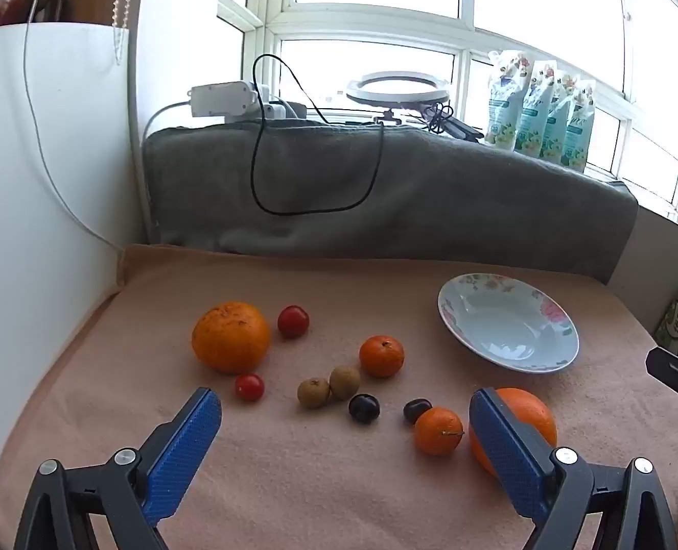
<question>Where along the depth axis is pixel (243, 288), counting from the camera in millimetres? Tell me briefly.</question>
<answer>Roughly 386 millimeters.</answer>
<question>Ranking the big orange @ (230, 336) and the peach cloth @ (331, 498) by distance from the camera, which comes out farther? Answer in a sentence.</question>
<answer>That's the big orange.</answer>
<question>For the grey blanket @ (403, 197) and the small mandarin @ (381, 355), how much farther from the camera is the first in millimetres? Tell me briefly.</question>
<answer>117 millimeters more distance.</answer>
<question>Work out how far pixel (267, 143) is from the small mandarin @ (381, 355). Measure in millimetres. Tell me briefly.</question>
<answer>Straight line: 279 millimeters.</answer>
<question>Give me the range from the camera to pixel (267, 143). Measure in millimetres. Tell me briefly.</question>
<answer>Roughly 355 millimeters.</answer>
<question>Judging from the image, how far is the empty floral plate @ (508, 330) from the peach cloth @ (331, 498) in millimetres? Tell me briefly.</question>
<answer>roughly 276 millimeters</answer>
